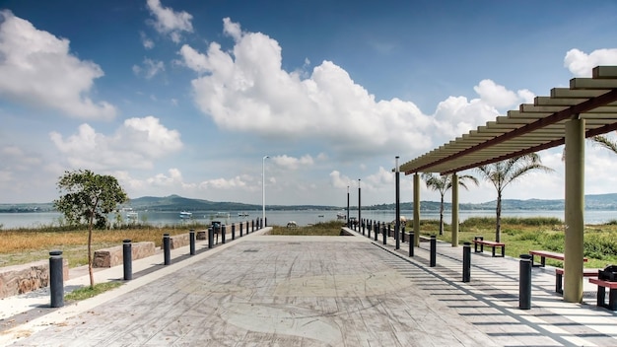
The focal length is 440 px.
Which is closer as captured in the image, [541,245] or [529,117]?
[529,117]

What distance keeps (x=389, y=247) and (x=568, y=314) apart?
484 inches

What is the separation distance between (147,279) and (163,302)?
284 centimetres

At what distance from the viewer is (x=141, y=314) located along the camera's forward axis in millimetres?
7594

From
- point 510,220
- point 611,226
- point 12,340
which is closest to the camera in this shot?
point 12,340

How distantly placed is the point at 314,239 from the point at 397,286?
15.6 meters

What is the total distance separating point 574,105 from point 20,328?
10456 mm

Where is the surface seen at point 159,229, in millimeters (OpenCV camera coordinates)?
(-12504, 4663, 36750)

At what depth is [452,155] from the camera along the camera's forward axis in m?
15.8

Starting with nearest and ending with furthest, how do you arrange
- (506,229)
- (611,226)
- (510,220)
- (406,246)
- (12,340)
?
(12,340) → (406,246) → (506,229) → (611,226) → (510,220)

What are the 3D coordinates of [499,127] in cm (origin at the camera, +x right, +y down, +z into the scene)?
(457, -110, 1052)

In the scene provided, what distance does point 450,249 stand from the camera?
62.3 feet

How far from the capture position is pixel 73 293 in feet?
30.3

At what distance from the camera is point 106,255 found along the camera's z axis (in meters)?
13.4

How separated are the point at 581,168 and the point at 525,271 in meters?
2.36

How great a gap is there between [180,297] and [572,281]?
7829 millimetres

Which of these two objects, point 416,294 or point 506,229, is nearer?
point 416,294

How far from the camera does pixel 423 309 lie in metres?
8.00

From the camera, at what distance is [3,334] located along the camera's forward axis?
6.57 m

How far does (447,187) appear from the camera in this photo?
34625mm

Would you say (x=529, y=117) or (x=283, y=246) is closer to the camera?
(x=529, y=117)

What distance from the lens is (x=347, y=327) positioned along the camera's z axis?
680 cm

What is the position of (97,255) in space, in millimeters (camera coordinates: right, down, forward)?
(-6450, 2511, 13391)
